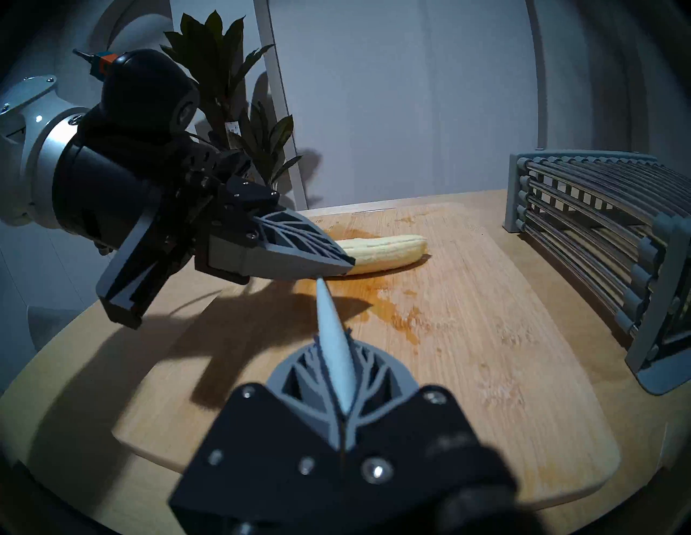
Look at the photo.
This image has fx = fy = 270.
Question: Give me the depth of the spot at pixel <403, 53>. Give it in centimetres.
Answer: 121.7 cm

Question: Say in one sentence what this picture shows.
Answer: Two robot grippers work over a wooden cutting board, one holding a pale blue blade and the other beside a peeled banana.

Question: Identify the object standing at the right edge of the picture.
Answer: It is a grey rack with rows of parallel bars.

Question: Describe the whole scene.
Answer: A wooden board with some wet patches lies on a light wooden table, with a pale peeled banana on it. A black and grey gripper reaches in from the left, while another at the bottom holds a light blue pointed blade. A slatted grey rack stands on the right, and a leafy plant is in front of a pale wall at the back.

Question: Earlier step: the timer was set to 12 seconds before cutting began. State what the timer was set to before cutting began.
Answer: The timer was set to 12 seconds.

